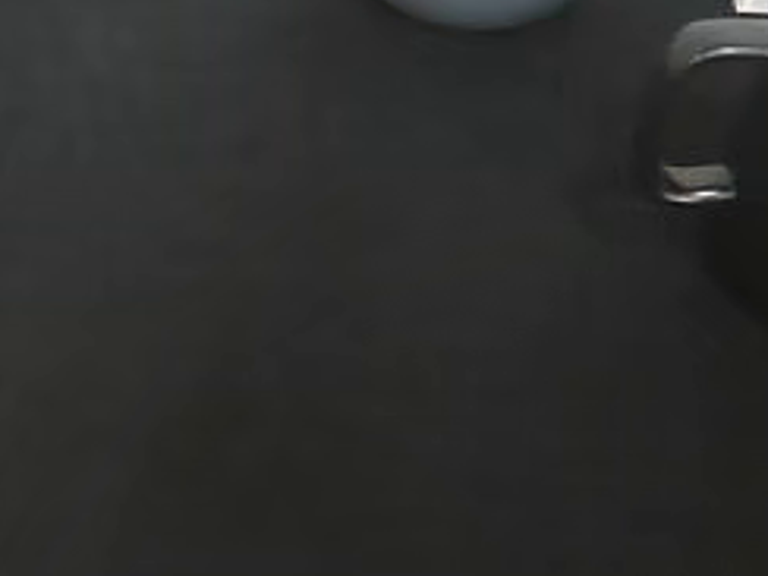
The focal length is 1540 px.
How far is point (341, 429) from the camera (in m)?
0.383
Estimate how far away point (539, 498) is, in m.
0.372
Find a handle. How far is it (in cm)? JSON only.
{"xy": [709, 42], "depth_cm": 39.4}
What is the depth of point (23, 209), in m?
0.431
